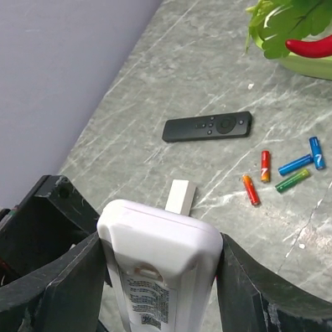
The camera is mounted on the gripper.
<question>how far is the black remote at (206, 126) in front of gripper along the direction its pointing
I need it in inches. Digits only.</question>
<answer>13.0</answer>
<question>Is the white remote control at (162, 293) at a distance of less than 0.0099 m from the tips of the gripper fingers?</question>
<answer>no</answer>
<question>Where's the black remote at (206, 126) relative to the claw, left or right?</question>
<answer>right</answer>
